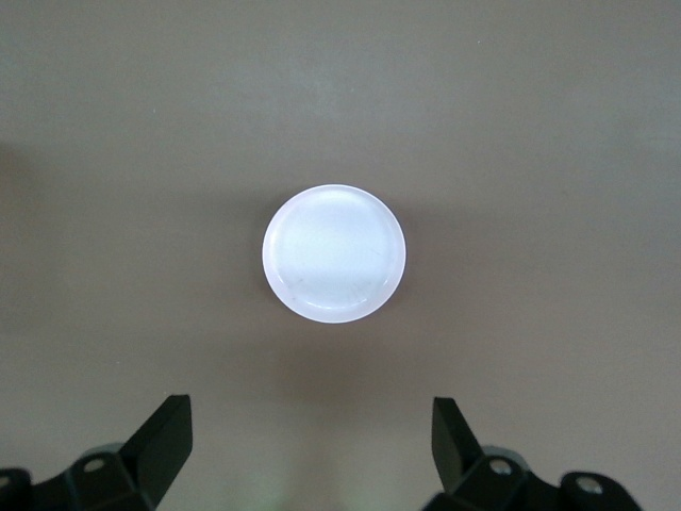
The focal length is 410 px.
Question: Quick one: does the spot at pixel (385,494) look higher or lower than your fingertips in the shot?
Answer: lower

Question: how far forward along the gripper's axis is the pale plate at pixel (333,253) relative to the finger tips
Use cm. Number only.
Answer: 38.7

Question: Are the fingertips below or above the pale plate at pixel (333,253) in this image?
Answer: below

